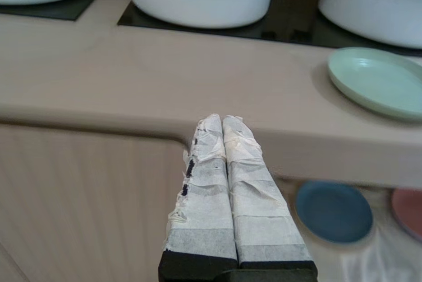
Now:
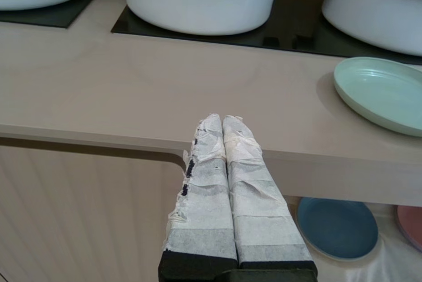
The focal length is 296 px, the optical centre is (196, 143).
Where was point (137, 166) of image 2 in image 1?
[143, 147]
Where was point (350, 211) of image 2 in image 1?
[346, 200]
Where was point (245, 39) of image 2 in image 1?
[245, 31]
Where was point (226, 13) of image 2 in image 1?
[226, 6]
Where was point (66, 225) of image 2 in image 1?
[75, 207]
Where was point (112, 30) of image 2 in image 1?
[117, 23]
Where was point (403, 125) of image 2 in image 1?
[392, 108]
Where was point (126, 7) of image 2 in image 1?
[131, 2]
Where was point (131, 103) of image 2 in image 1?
[138, 89]
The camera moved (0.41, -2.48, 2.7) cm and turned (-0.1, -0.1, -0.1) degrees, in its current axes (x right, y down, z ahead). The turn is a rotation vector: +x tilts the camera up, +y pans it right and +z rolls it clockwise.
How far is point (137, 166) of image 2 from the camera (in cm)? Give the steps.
In image 1: (143, 147)
Lens distortion: small
Corrected for the turn = (143, 147) rotated by (0.1, 0.1, 0.1) degrees = (144, 146)
Shift in y = 146 − 166 = -20 px
Pixels from centre = 146 − 143 = 3 px
Depth = (focal length × move down − pixels from centre × move ahead) ÷ shift = (296 × (-2.48) − 3 × 2.7) ÷ (-20) = (-734.08 − 8.1) ÷ (-20) = -742.18 ÷ (-20) = 37.1 cm
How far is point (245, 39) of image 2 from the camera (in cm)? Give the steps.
In image 1: (245, 31)
Lens distortion: small
Corrected for the turn = (245, 31) rotated by (0.1, 0.1, 0.1) degrees = (246, 30)
Shift in y = 30 − 39 = -9 px, too small to triangulate
Estimated depth ≈ 57.2 cm
